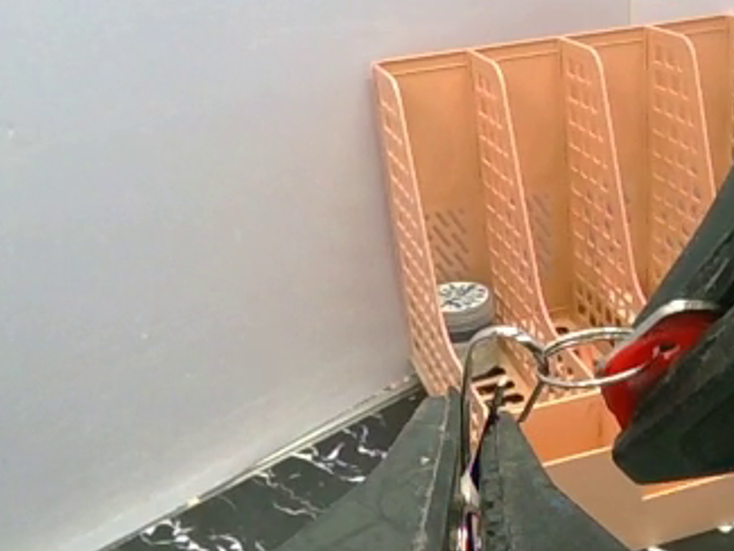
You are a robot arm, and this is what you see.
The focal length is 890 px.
Q1. Let me know the depth of pixel (238, 114). Measure in m.
A1. 0.672 meters

Q2. Give me the depth of pixel (730, 464). Measure in m.
A2. 0.131 meters

Q3. depth of pixel (66, 308)
Measure in m.
A3. 0.630 meters

Q4. In this picture, how far from the camera is pixel (109, 301)? Measure in m.
A4. 0.645 meters

Q5. What is the distance between pixel (730, 464) and pixel (353, 145), measured point to point? Measure in m.
A5. 0.621 meters

Q6. how far apart pixel (238, 114) and pixel (348, 473)
Measure in m.
A6. 0.281 meters

